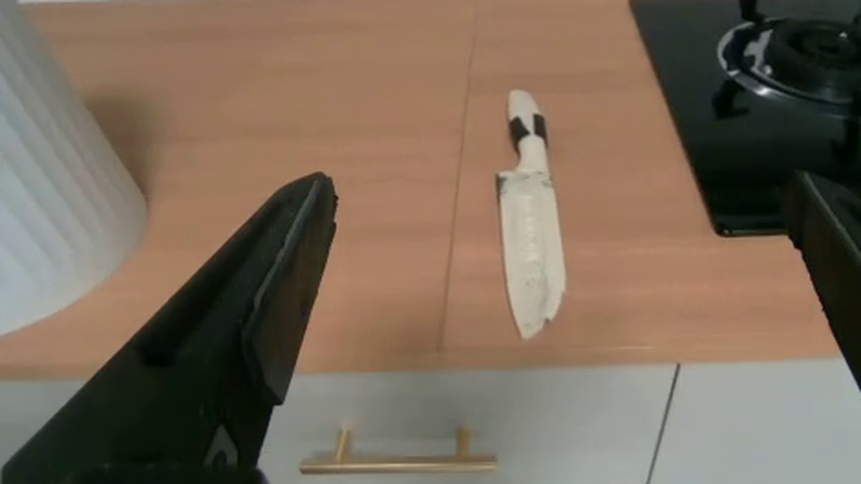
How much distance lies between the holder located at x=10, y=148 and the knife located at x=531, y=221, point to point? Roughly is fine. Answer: Roughly 31 cm.
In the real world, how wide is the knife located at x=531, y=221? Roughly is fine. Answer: Roughly 4 cm.
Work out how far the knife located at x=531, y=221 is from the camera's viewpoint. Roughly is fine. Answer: Somewhere near 41 cm.
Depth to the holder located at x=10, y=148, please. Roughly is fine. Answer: 35 cm.
